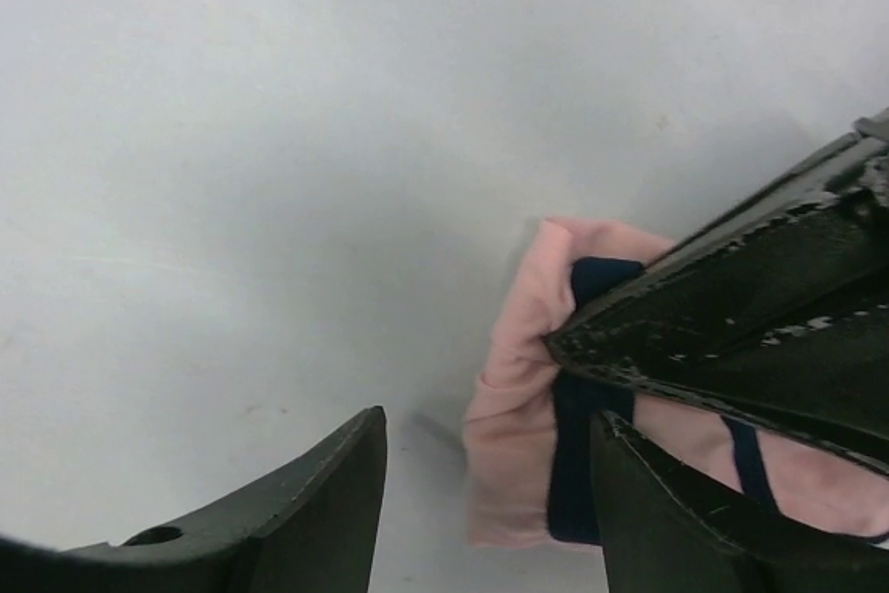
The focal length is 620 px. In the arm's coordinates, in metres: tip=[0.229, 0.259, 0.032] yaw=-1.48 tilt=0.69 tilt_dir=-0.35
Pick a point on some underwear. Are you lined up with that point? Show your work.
Underwear: pixel (515, 395)
Where the gripper would land if it went straight down: (465, 399)
Gap right in the picture ≈ 0.012 m
Gap up in the picture ≈ 0.002 m
Picture right, in the arm's axes = (cos(yaw), sin(yaw)) = (cos(-1.48), sin(-1.48)) = (0.091, -0.996)
Picture up, in the arm's axes = (-sin(yaw), cos(yaw)) = (0.996, 0.091)
Move = gap right × picture right + gap up × picture up = 0.012 × (0.091, -0.996) + 0.002 × (0.996, 0.091) = (0.003, -0.012) m
New position = tip + move = (0.229, 0.259) + (0.003, -0.012) = (0.232, 0.247) m
Length of the move = √(0.003² + (-0.012)²) = 0.012 m
Lined up (within 0.02 m)? 0.012 < 0.02, so yes
